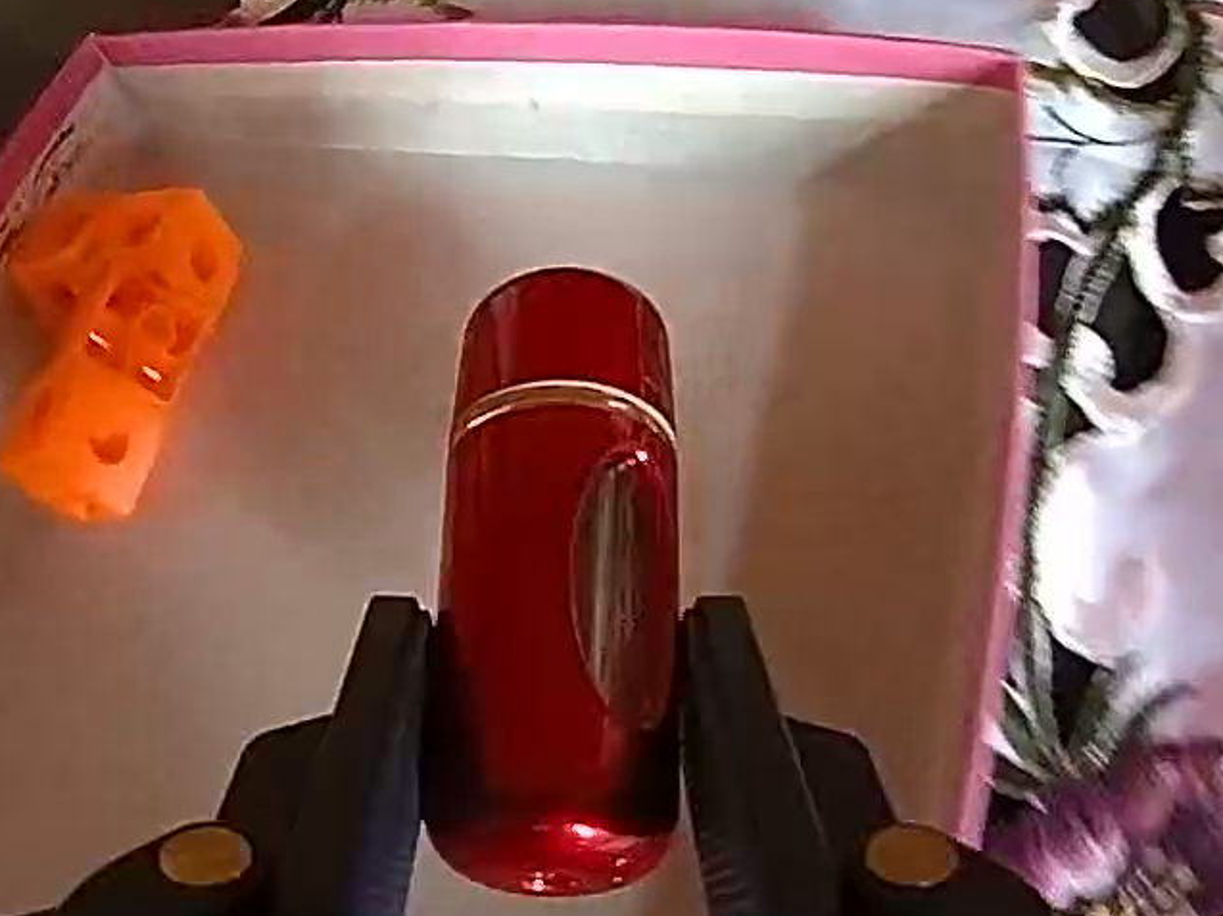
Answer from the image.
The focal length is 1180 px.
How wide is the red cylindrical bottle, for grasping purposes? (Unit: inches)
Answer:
Best guess: 0.9 inches.
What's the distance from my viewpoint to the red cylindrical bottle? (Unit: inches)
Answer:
The camera is 4.2 inches from the red cylindrical bottle.
